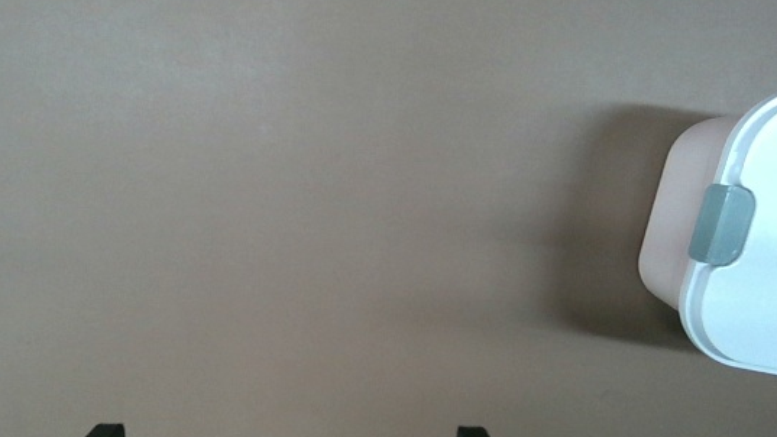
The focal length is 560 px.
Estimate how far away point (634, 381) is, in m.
0.636
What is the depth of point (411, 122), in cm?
59.4
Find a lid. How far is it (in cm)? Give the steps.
Pixel: (731, 307)
Edges: (732, 130), (732, 365)
Size in the image = 365 - 130 = 235 px
Physical size ≈ 19.6 cm
Distance from the camera = focal length · physical size / size in the image = 560 · 19.6 / 235 = 46.7 cm
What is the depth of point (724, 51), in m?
0.570
